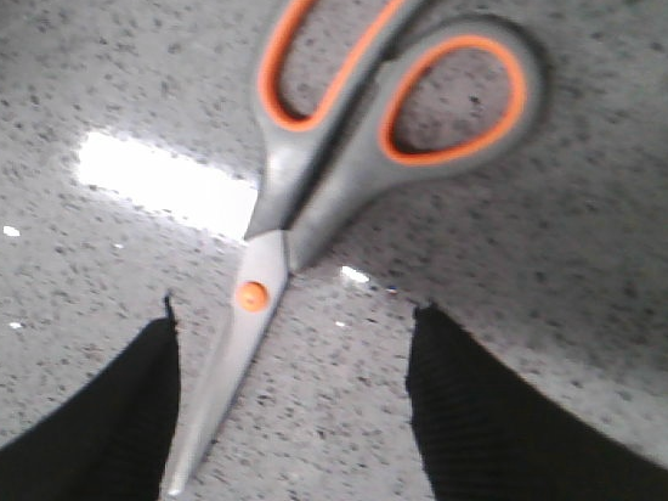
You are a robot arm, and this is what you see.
- how far is the scissors at column 320, row 179 off the gripper centerline, left or right, in m? Answer in a sentence.
- The side offset from the fingertips to the scissors at column 320, row 179 works out to 0.007 m right.
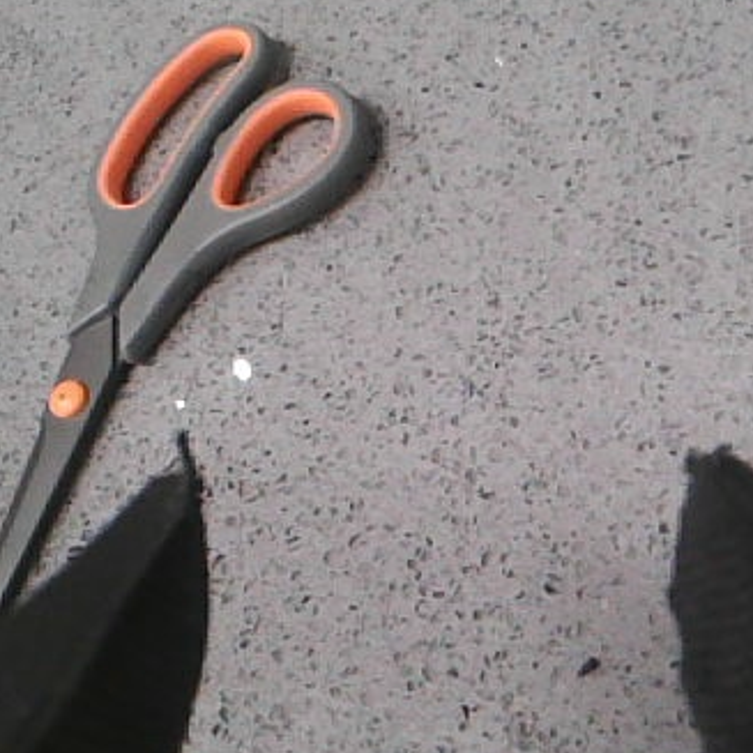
- how far is the scissors at column 166, row 240 off the gripper centerline, left or right, in m? Answer in a sentence.
- The side offset from the fingertips to the scissors at column 166, row 240 works out to 0.074 m left.
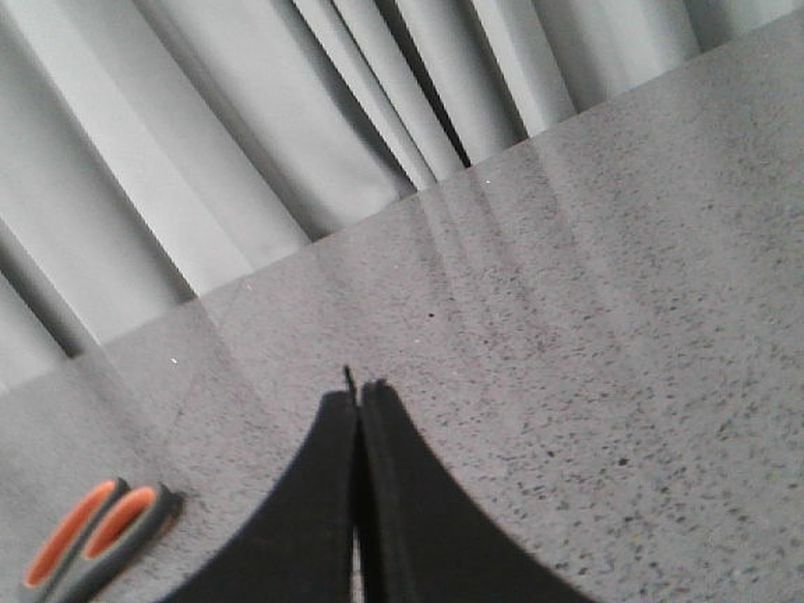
- how far is the scissors at column 113, row 519 off the gripper centerline, left or right, in m? Answer in a sentence.
- The side offset from the fingertips to the scissors at column 113, row 519 works out to 0.123 m left.
